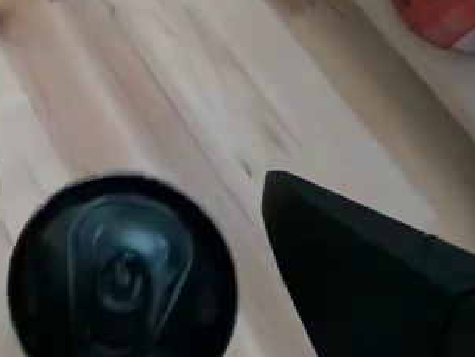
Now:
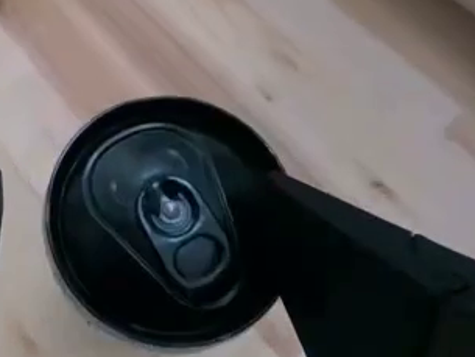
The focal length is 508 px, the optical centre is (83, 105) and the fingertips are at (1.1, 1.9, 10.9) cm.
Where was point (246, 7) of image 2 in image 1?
[245, 76]
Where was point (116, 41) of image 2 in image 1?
[110, 88]
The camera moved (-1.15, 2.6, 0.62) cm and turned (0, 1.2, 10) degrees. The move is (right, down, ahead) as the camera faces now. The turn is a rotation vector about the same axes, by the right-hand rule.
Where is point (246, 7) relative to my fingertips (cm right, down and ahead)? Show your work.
Match in image 1: (245, 76)
Lens distortion: small
Corrected for the turn = (245, 76) rotated by (0, -1.2, -10) degrees = (226, 50)
Parallax in y = 50 − 7 = 43 px
Pixels from centre = 50 − 105 = -55 px
Depth = (focal length × move down − pixels from centre × move ahead) ÷ parallax = (508 × 2.6 − (-55) × 0.62) ÷ 43 = (1320.8 − (-34.1)) ÷ 43 = 1354.9 ÷ 43 = 31.5 cm
Right of the camera = (x − centre x) × depth ÷ focal length = (246 − 83) × 31.5 ÷ 508 = 10.1 cm
Down from the camera = (y − centre y) × depth ÷ focal length = (7 − 105) × 31.5 ÷ 508 = -6.1 cm
Offset = (right, down, depth) − fingertips = (10.1, -6.1, 31.5) − (1.1, 1.9, 10.9) = (9.0, -8.0, 20.6) cm
Would closing now pinch that exact spot? no
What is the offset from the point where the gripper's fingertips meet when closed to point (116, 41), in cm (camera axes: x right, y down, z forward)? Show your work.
Match in image 1: (110, 88)
Lens distortion: small
Corrected for the turn = (110, 88) rotated by (0, -1.2, -10) degrees = (96, 85)
Parallax in y = 85 − 41 = 44 px
Pixels from centre = 85 − 105 = -20 px
Depth = (focal length × move down − pixels from centre × move ahead) ÷ parallax = (508 × 2.6 − (-20) × 0.62) ÷ 44 = (1320.8 − (-12.4)) ÷ 44 = 1333.2 ÷ 44 = 30.3 cm
Right of the camera = (x − centre x) × depth ÷ focal length = (116 − 83) × 30.3 ÷ 508 = 2.0 cm
Down from the camera = (y − centre y) × depth ÷ focal length = (41 − 105) × 30.3 ÷ 508 = -3.8 cm
Offset = (right, down, depth) − fingertips = (2.0, -3.8, 30.3) − (1.1, 1.9, 10.9) = (0.9, -5.7, 19.4) cm
Would closing now pinch that exact spot? no
